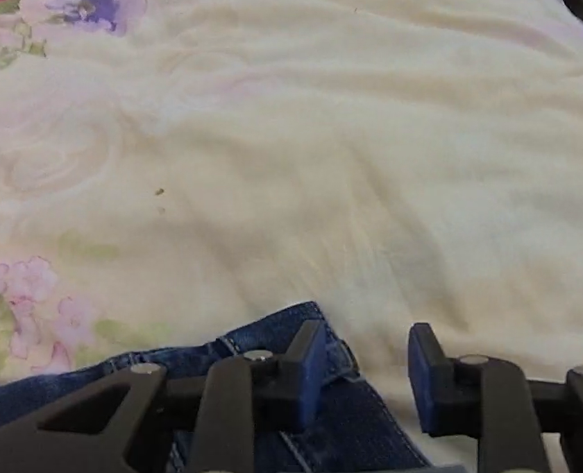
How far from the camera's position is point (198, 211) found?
215 millimetres

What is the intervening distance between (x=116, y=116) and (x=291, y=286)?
5.23 inches

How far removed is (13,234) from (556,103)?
0.280m

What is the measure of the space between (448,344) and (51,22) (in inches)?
13.66

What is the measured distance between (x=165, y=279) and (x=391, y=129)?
124 mm

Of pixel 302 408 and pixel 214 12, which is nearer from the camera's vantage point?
pixel 302 408

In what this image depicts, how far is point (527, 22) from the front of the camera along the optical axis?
1.012 ft

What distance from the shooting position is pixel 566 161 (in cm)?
22.2

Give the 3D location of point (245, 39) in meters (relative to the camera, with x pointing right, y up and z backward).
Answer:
(-0.031, 0.118, -0.302)

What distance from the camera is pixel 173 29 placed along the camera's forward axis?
31.7cm

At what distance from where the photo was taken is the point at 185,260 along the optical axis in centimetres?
20.4

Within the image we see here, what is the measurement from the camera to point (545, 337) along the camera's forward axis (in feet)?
0.570

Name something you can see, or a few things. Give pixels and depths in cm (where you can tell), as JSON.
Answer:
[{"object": "pants", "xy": [82, 401]}, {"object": "duvet", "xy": [343, 127], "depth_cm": 24.0}]

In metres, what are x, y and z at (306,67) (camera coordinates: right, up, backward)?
(0.007, 0.093, -0.278)

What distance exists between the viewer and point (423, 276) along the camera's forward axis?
0.192 metres

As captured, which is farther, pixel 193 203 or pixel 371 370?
pixel 193 203

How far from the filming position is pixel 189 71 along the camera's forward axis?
280mm
